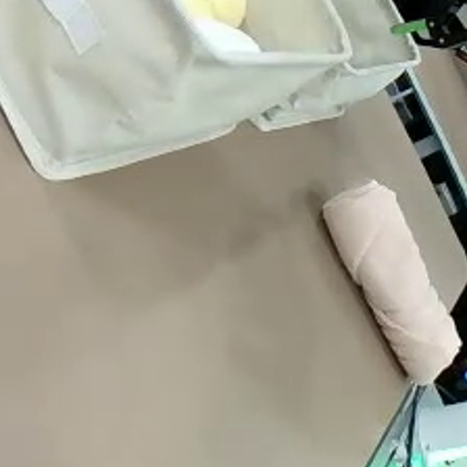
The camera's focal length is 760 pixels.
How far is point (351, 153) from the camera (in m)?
0.93
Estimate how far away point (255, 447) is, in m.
0.52
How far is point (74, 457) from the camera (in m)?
0.38
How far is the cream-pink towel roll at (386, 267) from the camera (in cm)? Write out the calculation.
Physical size ≈ 21.2 cm
Endpoints: (351, 191), (436, 376)
Size in the image = √((436 − 351)² + (376 − 191)²) = 204 px
Depth = focal length × physical size / size in the image = 760 × 21.2 / 204 = 79.0 cm
